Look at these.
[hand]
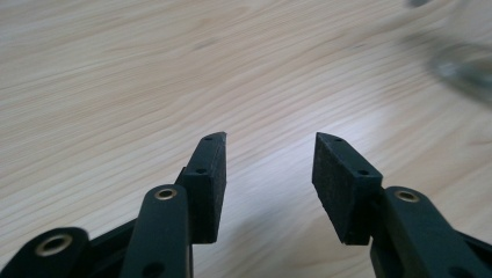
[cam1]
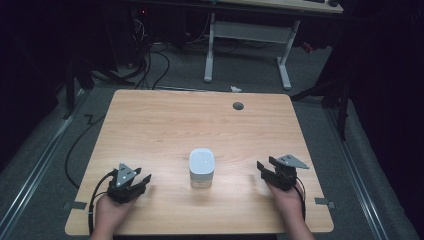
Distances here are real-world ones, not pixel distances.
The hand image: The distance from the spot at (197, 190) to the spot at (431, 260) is 6.0 centimetres.
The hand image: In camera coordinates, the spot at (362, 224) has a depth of 7.8 centimetres.
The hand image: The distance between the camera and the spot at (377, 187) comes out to 7.5 centimetres.
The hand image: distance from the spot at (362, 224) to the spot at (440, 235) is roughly 2.4 centimetres
